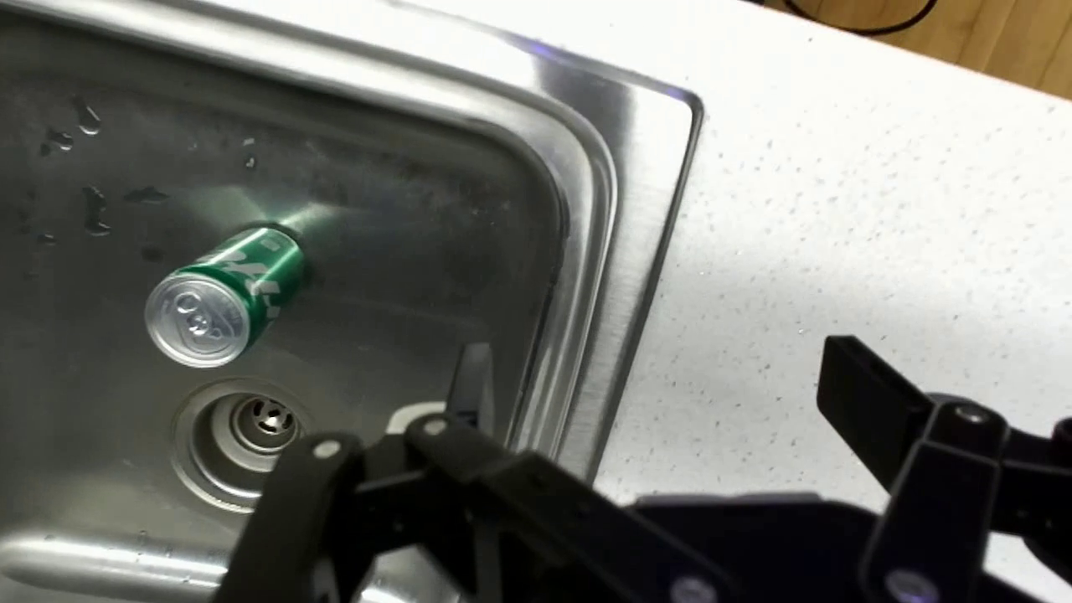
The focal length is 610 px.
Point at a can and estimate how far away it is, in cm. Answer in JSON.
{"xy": [213, 304], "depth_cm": 32.5}
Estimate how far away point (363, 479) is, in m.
0.110
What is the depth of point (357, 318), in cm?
44.4
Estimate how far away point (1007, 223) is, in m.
0.322
